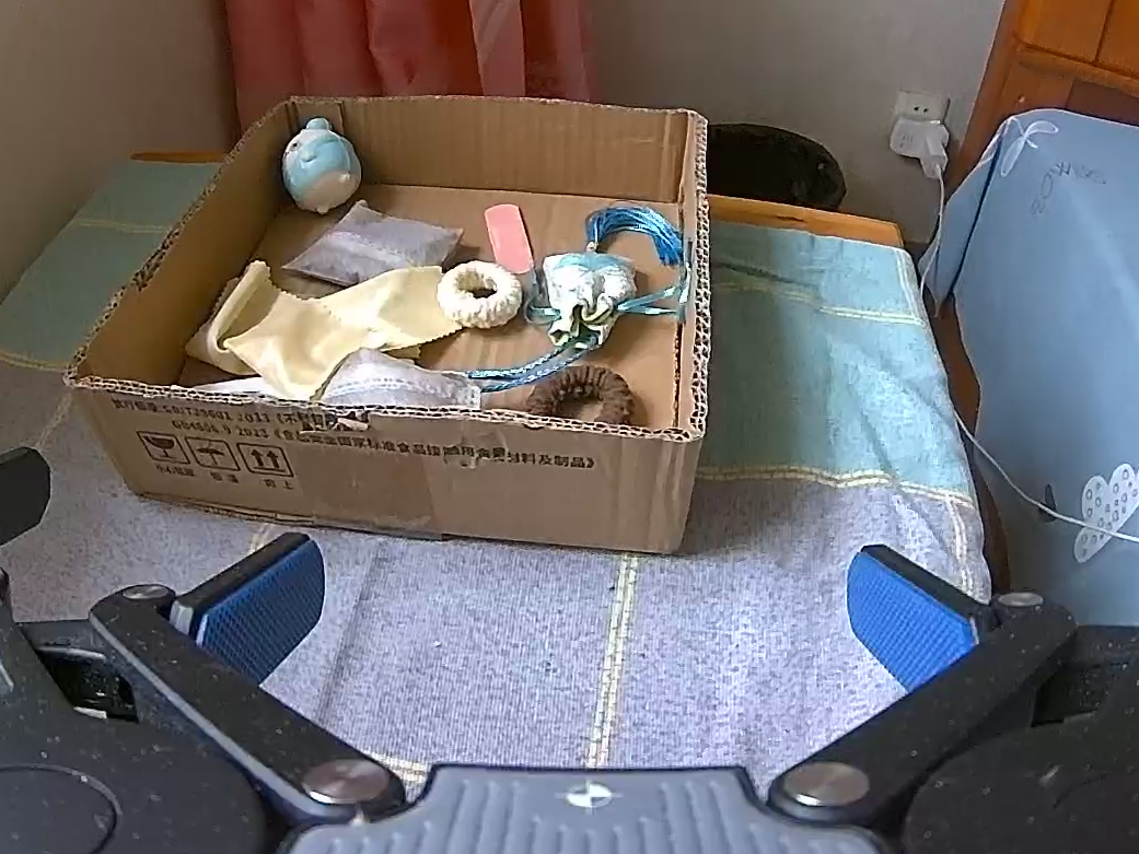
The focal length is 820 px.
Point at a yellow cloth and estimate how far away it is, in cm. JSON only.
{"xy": [278, 335], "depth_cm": 36.5}
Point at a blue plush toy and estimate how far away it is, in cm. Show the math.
Location: (321, 167)
Edges: (290, 195), (348, 142)
Size in the image = √((348 - 290)² + (195 - 142)²) = 79 px
Actual size ≈ 4.5 cm
Distance from the camera = focal length × actual size / size in the image = 820 × 4.5 / 79 = 46.7 cm
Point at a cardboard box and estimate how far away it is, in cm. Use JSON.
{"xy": [497, 474], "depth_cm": 29.3}
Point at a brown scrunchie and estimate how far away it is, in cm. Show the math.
Location: (576, 384)
Edges: (534, 386), (634, 398)
Size in the image = √((634 - 534)² + (398 - 386)²) = 101 px
Actual size ≈ 4.4 cm
Distance from the camera = focal length × actual size / size in the image = 820 × 4.4 / 101 = 35.7 cm
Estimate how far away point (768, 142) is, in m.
1.186
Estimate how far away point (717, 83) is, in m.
1.174
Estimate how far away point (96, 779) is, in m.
0.050
